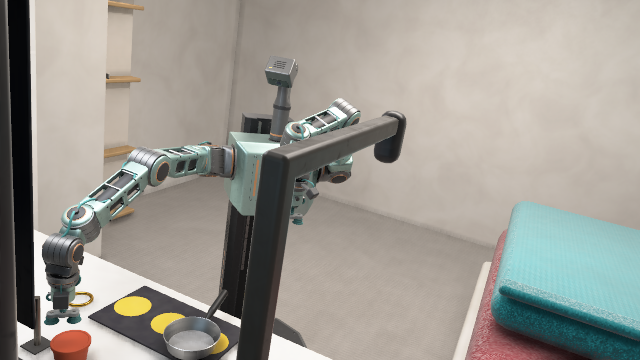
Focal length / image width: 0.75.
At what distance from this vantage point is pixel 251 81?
16.532 feet

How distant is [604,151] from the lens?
3832 mm

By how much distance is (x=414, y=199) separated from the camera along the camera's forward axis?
4567mm

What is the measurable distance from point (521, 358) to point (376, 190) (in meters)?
3.100

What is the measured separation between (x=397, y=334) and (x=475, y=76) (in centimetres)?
237.3

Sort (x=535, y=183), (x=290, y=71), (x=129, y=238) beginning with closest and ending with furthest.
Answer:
(x=290, y=71), (x=129, y=238), (x=535, y=183)

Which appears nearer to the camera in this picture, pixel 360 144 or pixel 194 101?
pixel 360 144

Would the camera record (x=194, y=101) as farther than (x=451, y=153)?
Yes

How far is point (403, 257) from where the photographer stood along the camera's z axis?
386.9 cm

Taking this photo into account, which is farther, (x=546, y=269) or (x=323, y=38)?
(x=323, y=38)

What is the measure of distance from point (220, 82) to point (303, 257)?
227.4 cm

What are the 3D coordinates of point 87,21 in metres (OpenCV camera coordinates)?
(-1.241, -0.846, 2.570)

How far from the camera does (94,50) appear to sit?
104.61 inches

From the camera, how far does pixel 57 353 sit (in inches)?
45.03

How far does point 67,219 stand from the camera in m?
1.118

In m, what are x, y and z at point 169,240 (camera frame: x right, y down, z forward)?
(-1.095, 0.440, 3.505)

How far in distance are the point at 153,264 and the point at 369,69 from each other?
258.9cm

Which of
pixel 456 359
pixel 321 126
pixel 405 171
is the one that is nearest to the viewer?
pixel 321 126

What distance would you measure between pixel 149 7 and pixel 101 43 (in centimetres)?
131.5

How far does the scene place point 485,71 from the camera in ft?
13.371

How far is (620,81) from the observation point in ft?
12.110

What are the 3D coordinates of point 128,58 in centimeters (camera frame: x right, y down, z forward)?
(-138.7, -88.0, 348.9)

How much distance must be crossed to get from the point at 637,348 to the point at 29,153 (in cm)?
183.4
